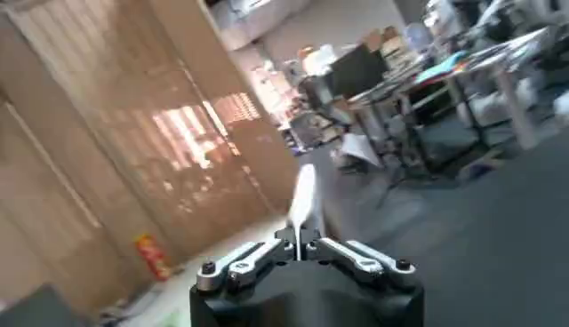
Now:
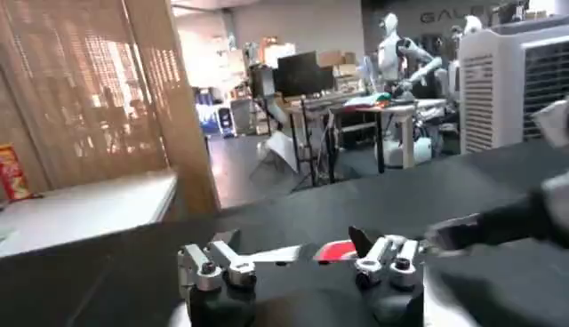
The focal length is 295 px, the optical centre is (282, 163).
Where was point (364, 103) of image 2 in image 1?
[441, 72]
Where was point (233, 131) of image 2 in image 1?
[300, 148]
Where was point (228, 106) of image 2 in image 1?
[288, 126]
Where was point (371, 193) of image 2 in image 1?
[546, 174]
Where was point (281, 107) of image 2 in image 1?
[343, 109]
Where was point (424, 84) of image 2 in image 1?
[495, 23]
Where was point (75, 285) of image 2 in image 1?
out of view
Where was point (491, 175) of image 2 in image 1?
out of view
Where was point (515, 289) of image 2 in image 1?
out of view
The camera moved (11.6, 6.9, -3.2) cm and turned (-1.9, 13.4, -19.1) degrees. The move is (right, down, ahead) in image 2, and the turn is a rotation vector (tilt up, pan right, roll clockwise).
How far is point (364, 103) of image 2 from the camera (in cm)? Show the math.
In image 1: (441, 72)
Lens distortion: small
With the camera's turn undone = (441, 72) rotated by (1.9, -13.4, 19.1) degrees = (382, 112)
Shift in x = 382 - 364 = 18 px
Pixels from centre = 382 - 282 = 100 px
Depth = (focal length * move right - pixels from centre * move ahead) / shift = (295 * 11.6 - 100 * (-3.2)) / 18 = (3422 - (-320)) / 18 = 3742 / 18 = 207.9 cm
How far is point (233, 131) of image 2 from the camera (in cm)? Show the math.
In image 1: (300, 148)
Lens distortion: small
With the camera's turn undone = (300, 148) rotated by (1.9, -13.4, 19.1) degrees = (237, 133)
Shift in x = 237 - 233 = 4 px, too small to triangulate
Depth ≈ 686.6 cm
